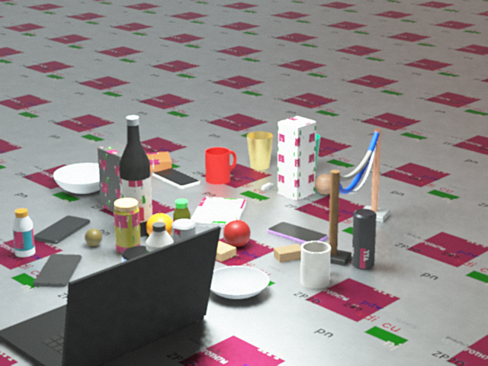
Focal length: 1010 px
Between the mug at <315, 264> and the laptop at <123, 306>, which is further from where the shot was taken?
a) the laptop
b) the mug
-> b) the mug
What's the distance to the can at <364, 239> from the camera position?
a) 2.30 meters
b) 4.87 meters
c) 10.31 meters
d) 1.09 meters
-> a) 2.30 meters
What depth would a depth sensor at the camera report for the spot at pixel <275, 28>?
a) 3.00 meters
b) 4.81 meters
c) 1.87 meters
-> b) 4.81 meters
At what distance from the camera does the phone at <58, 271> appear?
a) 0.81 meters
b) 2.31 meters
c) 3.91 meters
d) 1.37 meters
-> b) 2.31 meters
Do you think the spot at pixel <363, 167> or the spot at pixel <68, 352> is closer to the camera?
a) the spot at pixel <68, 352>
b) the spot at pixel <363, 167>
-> a) the spot at pixel <68, 352>
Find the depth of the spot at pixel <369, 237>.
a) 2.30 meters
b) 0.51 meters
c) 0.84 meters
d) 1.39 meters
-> a) 2.30 meters
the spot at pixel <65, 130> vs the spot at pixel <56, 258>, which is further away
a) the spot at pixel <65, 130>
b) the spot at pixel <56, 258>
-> a) the spot at pixel <65, 130>
